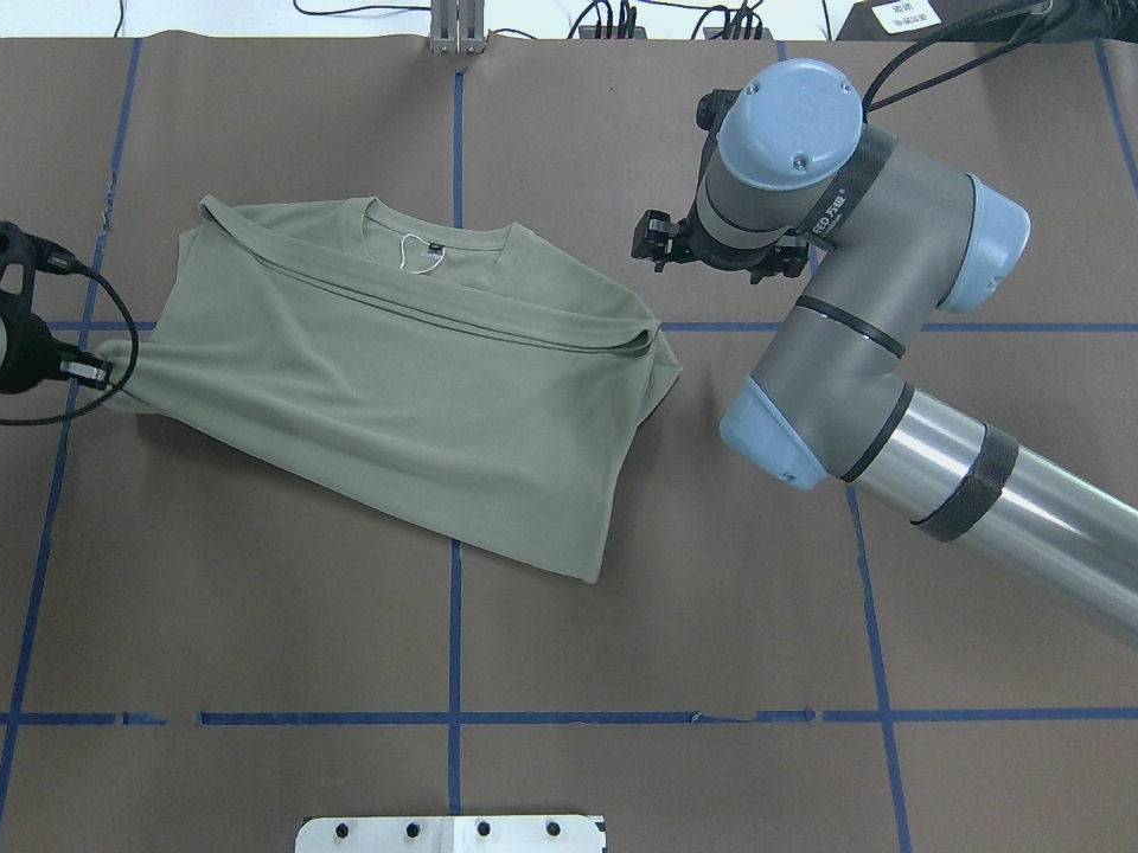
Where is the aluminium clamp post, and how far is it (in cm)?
(456, 25), 99.0 cm
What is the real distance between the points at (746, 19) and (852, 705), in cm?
89.0
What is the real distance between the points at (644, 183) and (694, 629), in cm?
51.3
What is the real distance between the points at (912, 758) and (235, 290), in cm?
80.9
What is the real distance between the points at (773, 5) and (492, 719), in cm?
107.1
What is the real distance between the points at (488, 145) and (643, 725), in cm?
66.4
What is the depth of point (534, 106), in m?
1.01
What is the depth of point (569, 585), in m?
0.80
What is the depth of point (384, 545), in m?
0.82
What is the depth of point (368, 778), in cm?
73.7
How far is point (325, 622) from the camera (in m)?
0.79
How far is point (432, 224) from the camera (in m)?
0.94
